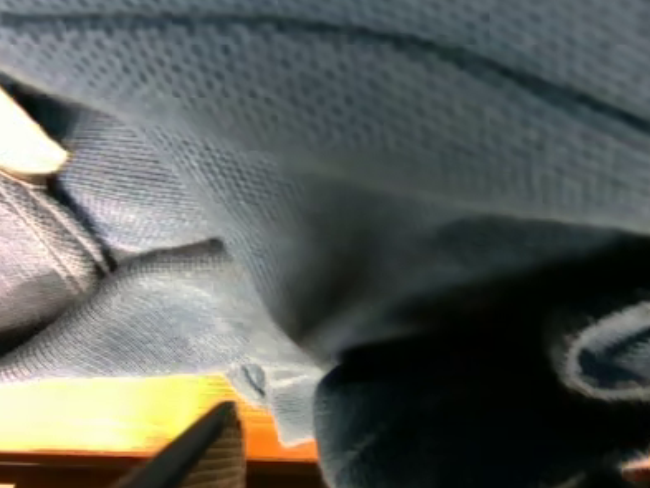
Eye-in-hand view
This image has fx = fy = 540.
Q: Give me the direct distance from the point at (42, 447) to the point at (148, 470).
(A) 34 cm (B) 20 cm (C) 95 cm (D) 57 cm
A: (A) 34 cm
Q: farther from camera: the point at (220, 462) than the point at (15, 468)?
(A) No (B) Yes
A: (A) No
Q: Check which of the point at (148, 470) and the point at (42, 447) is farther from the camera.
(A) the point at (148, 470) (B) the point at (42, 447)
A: (B) the point at (42, 447)
